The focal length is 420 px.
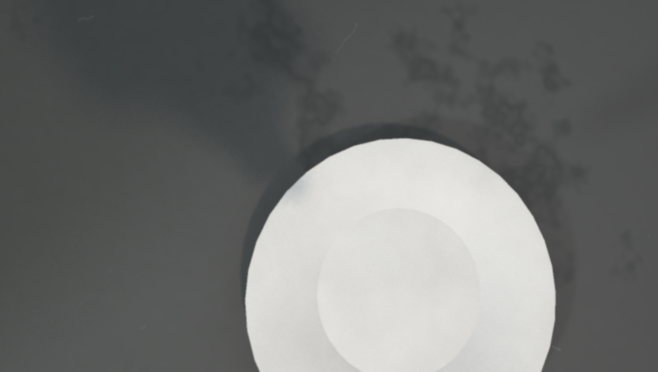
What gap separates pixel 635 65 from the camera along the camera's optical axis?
231 mm

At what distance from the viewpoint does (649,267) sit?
220 mm

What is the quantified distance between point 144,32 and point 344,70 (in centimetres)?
9.4

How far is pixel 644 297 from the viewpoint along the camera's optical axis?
21.8 cm

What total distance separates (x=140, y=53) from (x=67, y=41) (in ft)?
0.10

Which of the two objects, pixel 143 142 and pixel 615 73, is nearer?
pixel 143 142

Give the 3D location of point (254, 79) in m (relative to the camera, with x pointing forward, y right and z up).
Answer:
(0.199, -0.035, 0.051)

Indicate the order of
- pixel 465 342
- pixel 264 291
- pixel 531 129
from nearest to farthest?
pixel 264 291 < pixel 465 342 < pixel 531 129

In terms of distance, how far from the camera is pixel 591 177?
0.722ft

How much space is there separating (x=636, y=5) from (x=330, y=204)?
209mm

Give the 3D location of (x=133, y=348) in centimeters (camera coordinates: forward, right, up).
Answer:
(18.0, -8.4, -6.9)

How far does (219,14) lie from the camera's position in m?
0.20

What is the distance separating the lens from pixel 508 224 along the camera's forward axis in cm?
19.7

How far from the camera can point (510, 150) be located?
21.5cm

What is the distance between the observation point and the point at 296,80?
202 mm
